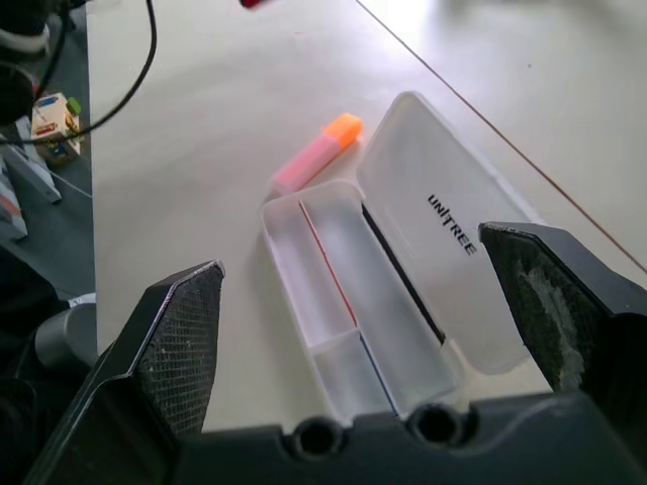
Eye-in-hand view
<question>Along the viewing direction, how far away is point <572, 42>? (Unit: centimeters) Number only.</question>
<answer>49.6</answer>
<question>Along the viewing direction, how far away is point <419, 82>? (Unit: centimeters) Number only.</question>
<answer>45.3</answer>
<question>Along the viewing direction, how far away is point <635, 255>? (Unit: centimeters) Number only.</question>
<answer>31.3</answer>
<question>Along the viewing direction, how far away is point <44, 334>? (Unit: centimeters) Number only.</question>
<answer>44.4</answer>
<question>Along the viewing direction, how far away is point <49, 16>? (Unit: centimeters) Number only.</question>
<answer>28.3</answer>
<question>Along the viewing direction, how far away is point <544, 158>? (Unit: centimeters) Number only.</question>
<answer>37.9</answer>
